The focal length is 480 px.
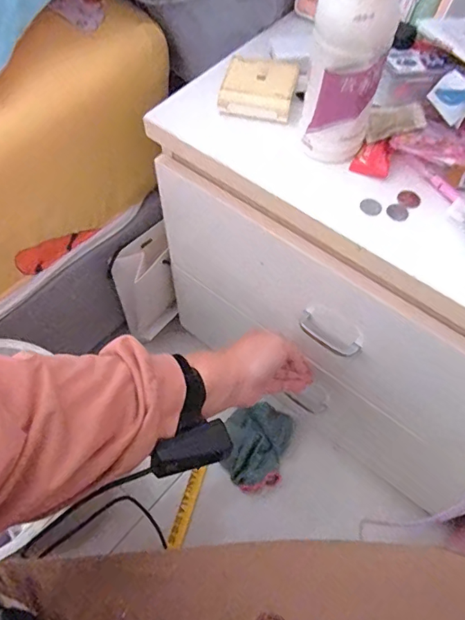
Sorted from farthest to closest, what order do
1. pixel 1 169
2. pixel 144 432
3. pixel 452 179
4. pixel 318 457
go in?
pixel 318 457 → pixel 1 169 → pixel 452 179 → pixel 144 432

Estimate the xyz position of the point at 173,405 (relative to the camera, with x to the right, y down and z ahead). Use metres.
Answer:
(-0.051, 0.082, 0.409)

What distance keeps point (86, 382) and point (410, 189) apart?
32.0 centimetres

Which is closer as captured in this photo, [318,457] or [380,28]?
[380,28]

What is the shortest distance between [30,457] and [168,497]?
1.598 feet

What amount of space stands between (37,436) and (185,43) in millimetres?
491

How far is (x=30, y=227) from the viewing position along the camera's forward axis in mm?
553

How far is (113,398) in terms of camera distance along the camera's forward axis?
14.61 inches

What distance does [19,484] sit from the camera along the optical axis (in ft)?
1.002

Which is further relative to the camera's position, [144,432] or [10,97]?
[10,97]

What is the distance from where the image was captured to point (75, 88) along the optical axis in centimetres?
48.8

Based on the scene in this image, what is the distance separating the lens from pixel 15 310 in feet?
2.044

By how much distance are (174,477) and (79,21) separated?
638 millimetres

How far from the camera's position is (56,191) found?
0.545 meters

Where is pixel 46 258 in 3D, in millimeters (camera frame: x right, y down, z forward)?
(-240, -66, 614)

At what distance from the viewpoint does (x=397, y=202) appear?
416 millimetres

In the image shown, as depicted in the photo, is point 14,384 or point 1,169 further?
point 1,169

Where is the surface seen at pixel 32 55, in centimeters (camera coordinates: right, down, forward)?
(-19.7, -25.0, 46.8)

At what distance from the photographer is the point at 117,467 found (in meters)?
0.378

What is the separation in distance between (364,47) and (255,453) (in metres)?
0.582

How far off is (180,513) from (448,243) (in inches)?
21.64

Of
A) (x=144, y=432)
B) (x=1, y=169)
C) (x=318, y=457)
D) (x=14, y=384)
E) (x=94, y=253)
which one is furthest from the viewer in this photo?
(x=318, y=457)

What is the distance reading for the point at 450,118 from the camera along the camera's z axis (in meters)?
0.420
